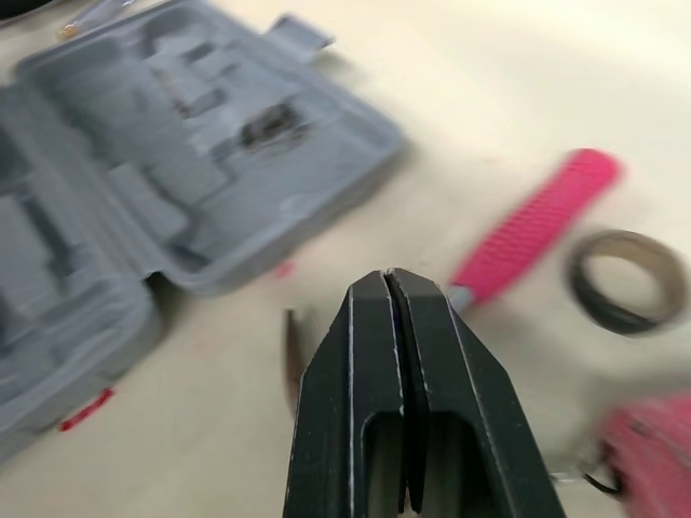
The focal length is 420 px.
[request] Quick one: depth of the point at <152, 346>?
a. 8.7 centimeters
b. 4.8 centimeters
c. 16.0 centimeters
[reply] c
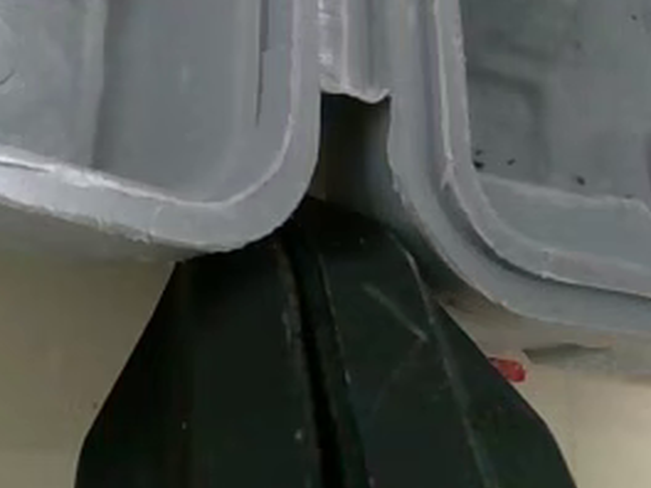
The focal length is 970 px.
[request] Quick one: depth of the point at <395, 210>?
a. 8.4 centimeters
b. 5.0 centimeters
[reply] a
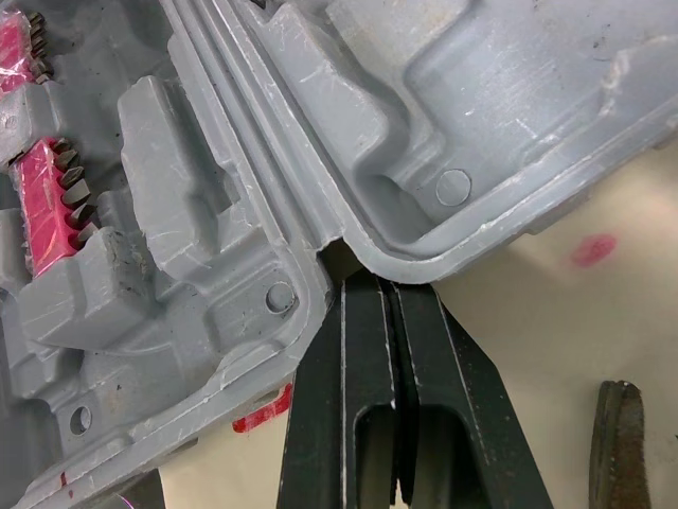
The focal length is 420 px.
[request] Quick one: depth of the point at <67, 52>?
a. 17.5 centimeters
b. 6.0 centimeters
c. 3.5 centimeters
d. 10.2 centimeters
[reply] a
